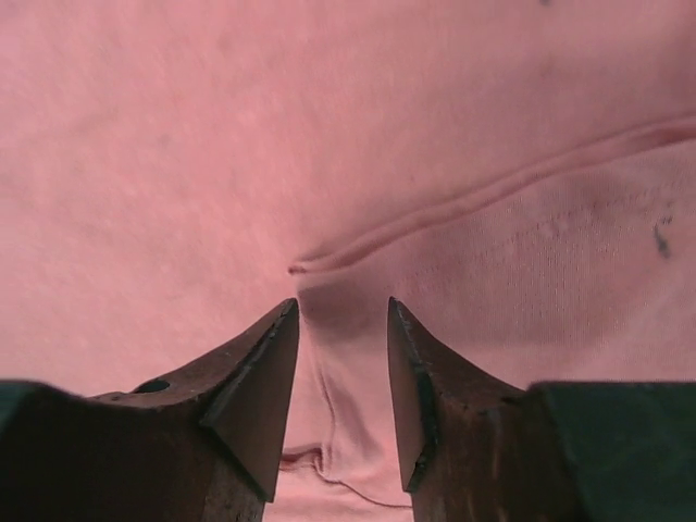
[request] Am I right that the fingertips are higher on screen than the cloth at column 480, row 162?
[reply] No.
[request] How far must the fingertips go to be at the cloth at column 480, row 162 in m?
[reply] 0.071 metres.
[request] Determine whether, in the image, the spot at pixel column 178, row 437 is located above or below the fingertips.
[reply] Below.
